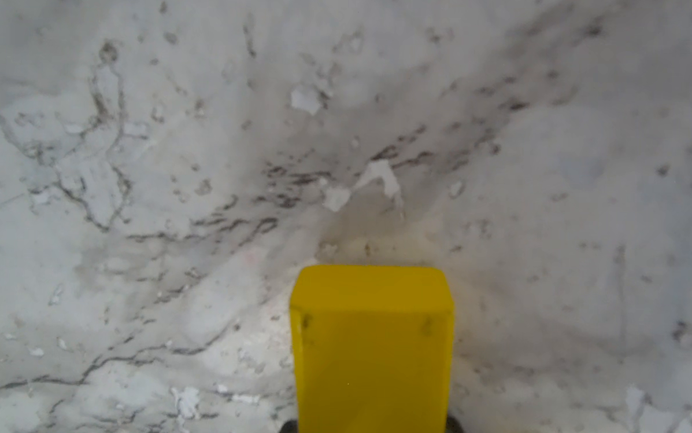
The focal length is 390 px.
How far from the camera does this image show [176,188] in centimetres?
8.5

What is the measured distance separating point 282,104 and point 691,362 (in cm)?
9.7

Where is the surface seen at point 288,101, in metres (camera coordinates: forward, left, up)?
(0.075, 0.011, 0.020)

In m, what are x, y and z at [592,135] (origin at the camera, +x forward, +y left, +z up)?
(0.067, -0.043, 0.013)

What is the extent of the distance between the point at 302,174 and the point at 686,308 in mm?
81

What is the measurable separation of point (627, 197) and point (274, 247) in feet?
0.23

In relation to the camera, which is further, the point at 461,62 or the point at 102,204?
the point at 102,204

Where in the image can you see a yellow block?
(369, 341)

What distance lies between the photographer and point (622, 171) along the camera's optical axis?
6.8cm

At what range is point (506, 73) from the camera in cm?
6.6

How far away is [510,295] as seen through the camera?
80mm

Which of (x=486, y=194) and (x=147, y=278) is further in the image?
(x=147, y=278)

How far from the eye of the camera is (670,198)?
0.224 ft

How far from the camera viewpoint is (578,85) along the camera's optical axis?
0.07m

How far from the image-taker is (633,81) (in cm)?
6.3

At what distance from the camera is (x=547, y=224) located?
0.07 m

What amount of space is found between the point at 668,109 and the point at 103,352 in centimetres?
13.6
